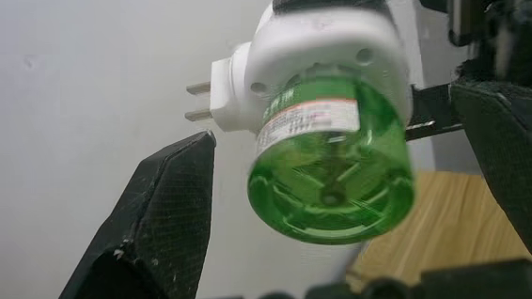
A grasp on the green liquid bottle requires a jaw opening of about 0.038 m.
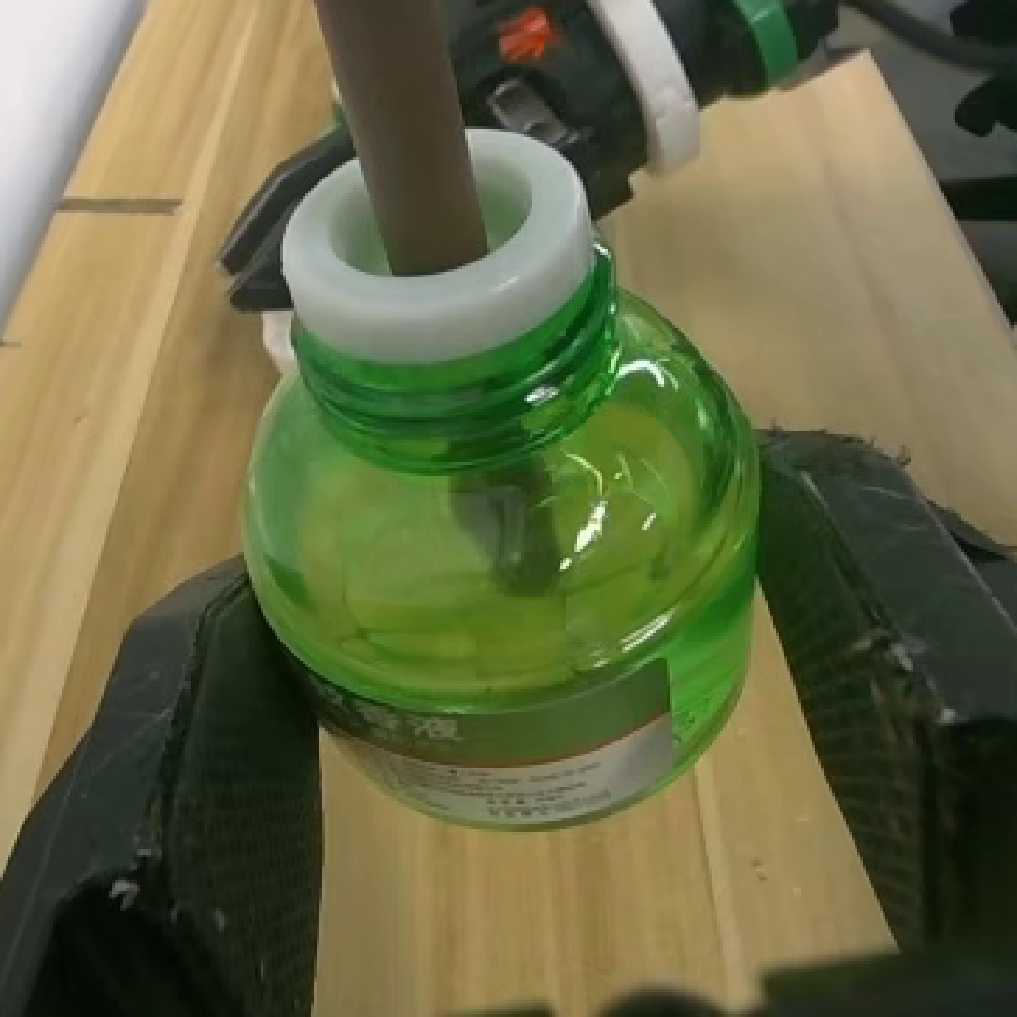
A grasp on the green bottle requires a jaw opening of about 0.039 m.
